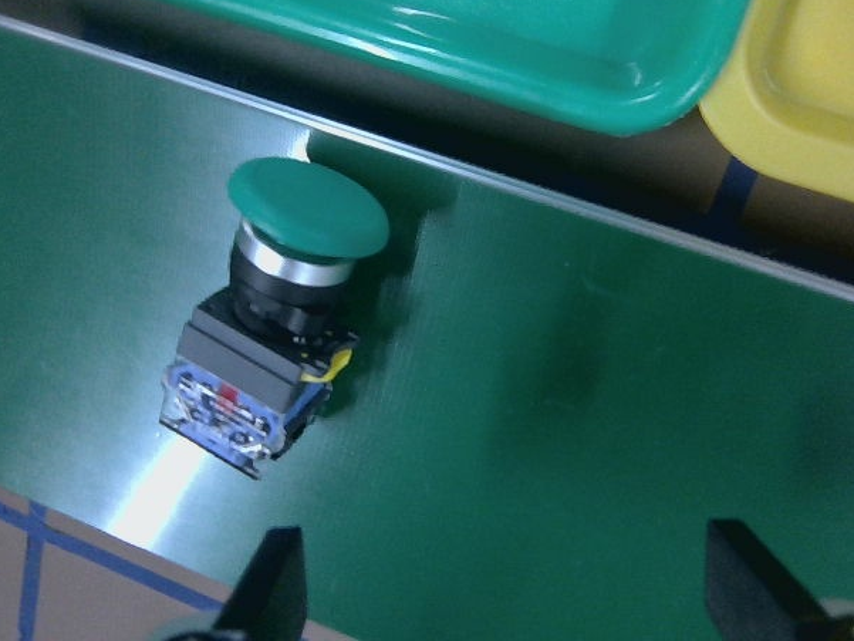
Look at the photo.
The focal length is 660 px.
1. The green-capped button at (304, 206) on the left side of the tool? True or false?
True
